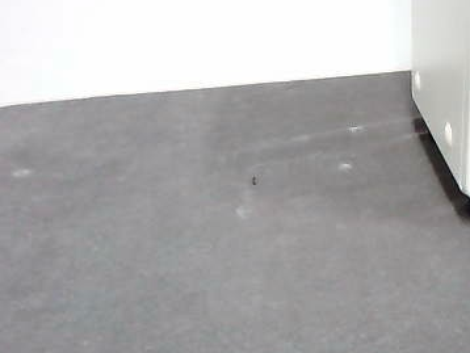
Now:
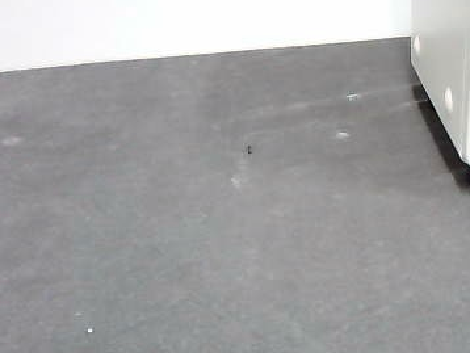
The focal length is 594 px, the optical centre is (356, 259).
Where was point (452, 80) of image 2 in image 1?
[451, 114]
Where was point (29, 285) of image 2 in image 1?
[38, 315]
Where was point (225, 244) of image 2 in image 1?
[230, 274]
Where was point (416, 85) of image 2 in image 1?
[417, 118]
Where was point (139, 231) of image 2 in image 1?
[146, 261]
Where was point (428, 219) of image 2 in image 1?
[429, 249]
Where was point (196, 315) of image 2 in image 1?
[201, 344]
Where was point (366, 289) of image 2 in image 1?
[369, 318]
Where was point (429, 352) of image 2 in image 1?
out of view
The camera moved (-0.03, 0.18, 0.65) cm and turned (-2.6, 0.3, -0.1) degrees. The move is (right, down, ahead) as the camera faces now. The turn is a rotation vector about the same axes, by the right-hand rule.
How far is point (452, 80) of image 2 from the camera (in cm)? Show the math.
Match in image 1: (451, 114)
Lens distortion: small
Without the rotation = (451, 114) rotated by (2.6, -0.3, 0.1) degrees = (449, 85)
Disparity in y = 85 − 80 = 5 px, too small to triangulate
Estimated depth ≈ 37.9 cm
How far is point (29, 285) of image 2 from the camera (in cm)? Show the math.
Match in image 1: (38, 315)
Lens distortion: small
Without the rotation = (38, 315) rotated by (2.6, -0.3, 0.1) degrees = (35, 287)
Disparity in x = 35 − 29 = 6 px, too small to triangulate
Estimated depth ≈ 34.1 cm
